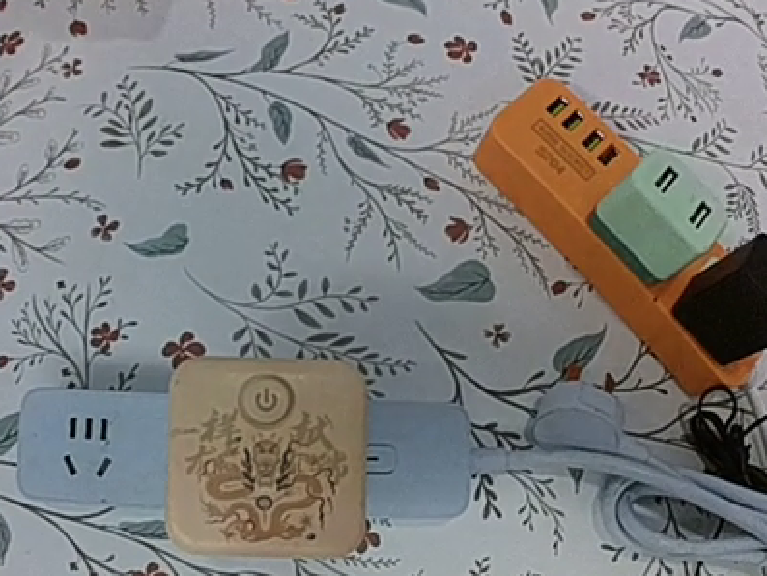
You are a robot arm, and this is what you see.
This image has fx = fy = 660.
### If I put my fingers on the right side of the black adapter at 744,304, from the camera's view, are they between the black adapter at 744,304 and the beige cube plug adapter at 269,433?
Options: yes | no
no

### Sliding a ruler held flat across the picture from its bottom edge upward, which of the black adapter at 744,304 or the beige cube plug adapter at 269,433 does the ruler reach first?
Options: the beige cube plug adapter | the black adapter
the beige cube plug adapter

